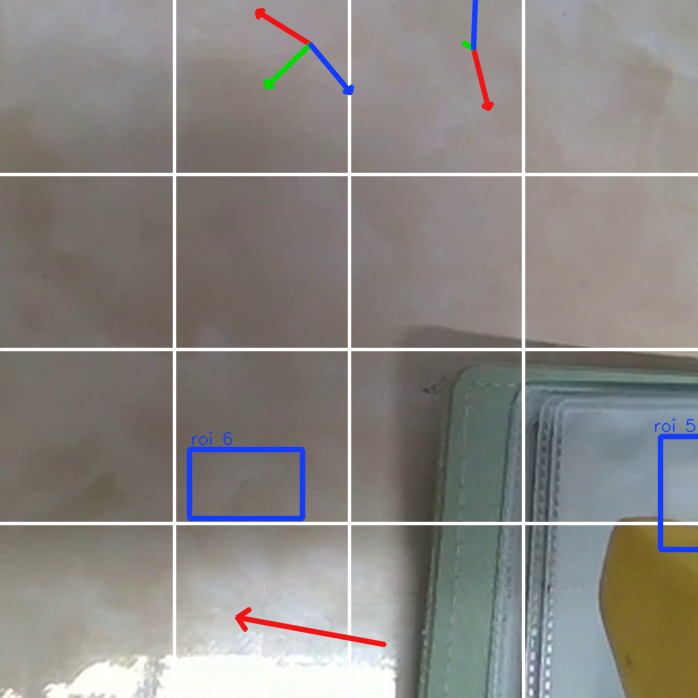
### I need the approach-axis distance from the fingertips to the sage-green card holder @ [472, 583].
About 1.3 inches along the axis.

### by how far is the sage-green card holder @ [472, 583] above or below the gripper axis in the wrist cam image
1.6 inches down.

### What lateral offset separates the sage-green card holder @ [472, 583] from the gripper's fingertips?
That's 1.3 inches right.

